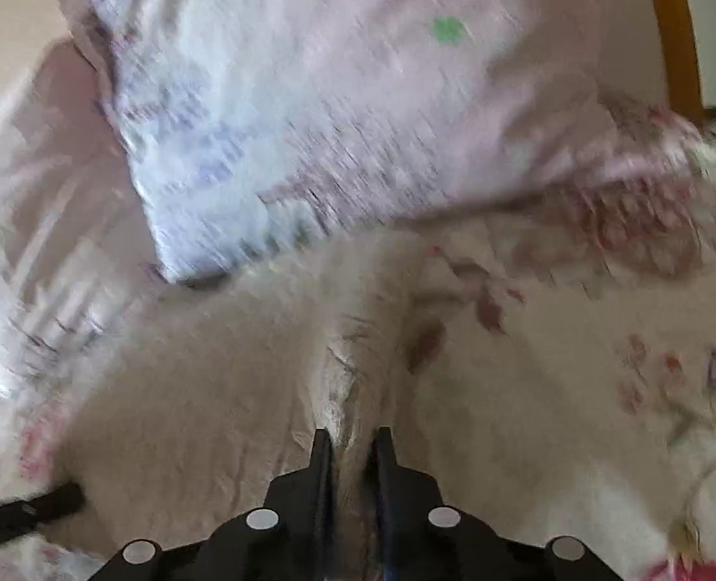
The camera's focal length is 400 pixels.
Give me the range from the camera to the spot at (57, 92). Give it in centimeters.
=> Roughly 28.5 cm.
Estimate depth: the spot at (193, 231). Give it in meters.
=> Roughly 0.312 m.
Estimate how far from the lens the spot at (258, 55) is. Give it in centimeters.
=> Roughly 24.7 cm.
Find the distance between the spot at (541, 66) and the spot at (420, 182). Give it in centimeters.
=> Roughly 12.1 cm.
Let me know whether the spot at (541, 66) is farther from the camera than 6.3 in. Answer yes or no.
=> Yes.
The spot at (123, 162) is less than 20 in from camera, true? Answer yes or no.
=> Yes.
